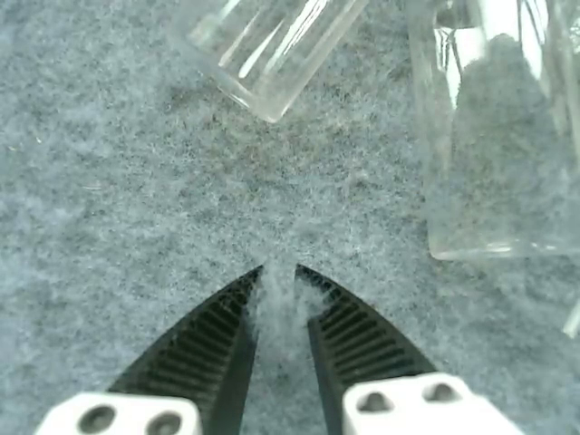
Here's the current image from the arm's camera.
Q1. Give me the range from the camera to point (198, 196). Report lengths in metres. Answer in a sentence.
A1. Its depth is about 0.140 meters.

Q2. What's the distance from my viewpoint to point (247, 121) (metres)? Tell me briefly.
A2. 0.143 meters, roughly.

Q3. Find the depth of point (456, 56). Report lengths in metres. Tell me briefly.
A3. 0.143 meters from the camera.

